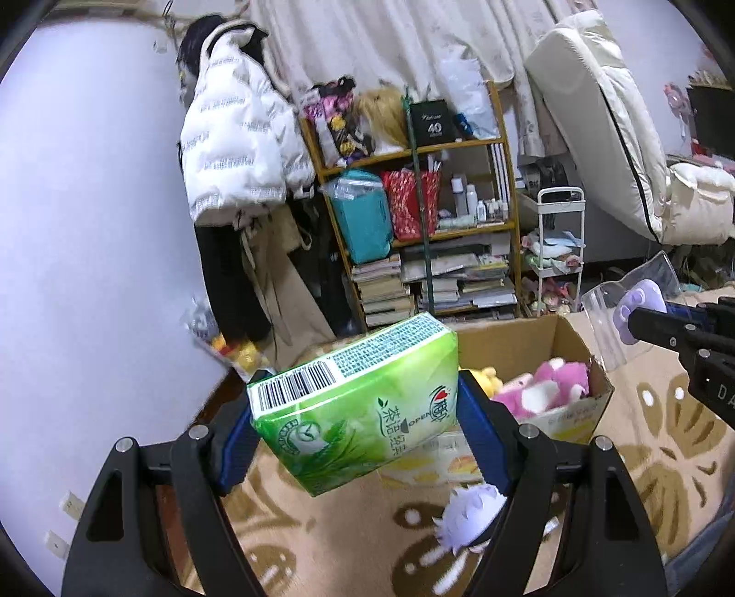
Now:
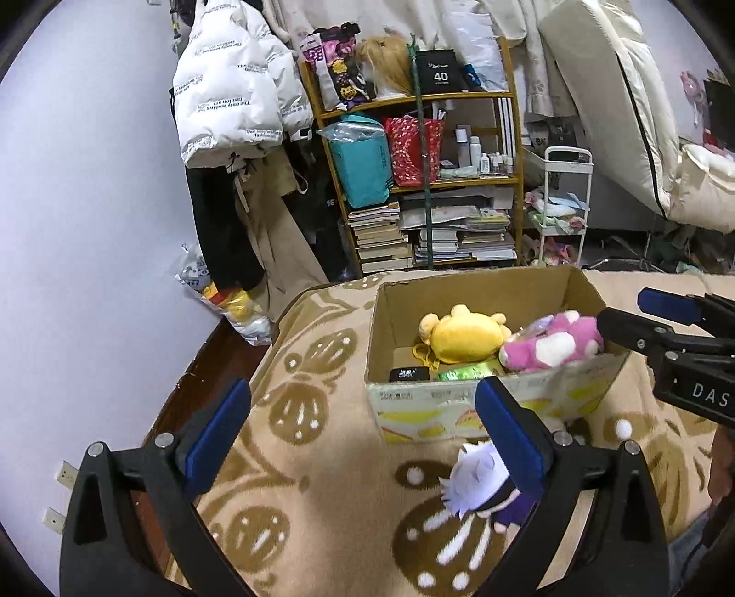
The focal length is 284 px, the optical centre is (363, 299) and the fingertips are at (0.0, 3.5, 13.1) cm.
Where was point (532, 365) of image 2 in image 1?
[518, 413]
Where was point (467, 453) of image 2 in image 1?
[457, 495]
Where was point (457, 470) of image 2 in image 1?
[449, 511]
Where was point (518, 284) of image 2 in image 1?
[508, 337]
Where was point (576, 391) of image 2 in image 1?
[562, 432]
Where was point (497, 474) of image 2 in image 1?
[484, 512]
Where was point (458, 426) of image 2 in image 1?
[450, 472]
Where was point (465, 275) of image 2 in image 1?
[458, 332]
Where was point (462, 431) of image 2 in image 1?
[454, 476]
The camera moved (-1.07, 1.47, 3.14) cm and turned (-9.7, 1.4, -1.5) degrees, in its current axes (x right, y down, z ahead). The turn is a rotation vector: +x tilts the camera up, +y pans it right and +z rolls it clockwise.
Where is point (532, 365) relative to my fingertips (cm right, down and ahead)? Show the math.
In image 1: (518, 413)
Lens distortion: large, but it has little effect on this depth
With the camera's turn undone = (518, 413) rotated by (9.7, -1.4, 1.5) degrees = (499, 363)
Shift in x = 499 - 532 = -33 px
Pixels from centre = 499 - 363 = 136 px
Depth = (focal length * move right - pixels from centre * move ahead) / shift = (284 * (-1.07) - 136 * 3.14) / (-33) = (-303.88 - 427.04) / (-33) = -730.92 / (-33) = 22.1 cm
Right of the camera ~ 15.4 cm
Down from the camera ~ 6.1 cm
From the fingertips = (right, down, depth) - fingertips = (15.4, 6.1, 22.1) - (0.0, 3.5, 13.1) = (15.4, 2.6, 9.0) cm
Between the fingers? no
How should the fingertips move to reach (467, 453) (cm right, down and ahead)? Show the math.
In image 1: (457, 495)
Lens distortion: too large to triangulate
Estimated depth ~ 20.9 cm
Right of the camera ~ 9.1 cm
Down from the camera ~ 13.5 cm
From the fingertips = (right, down, depth) - fingertips = (9.1, 13.5, 20.9) - (0.0, 3.5, 13.1) = (9.1, 10.0, 7.8) cm
Between the fingers? no
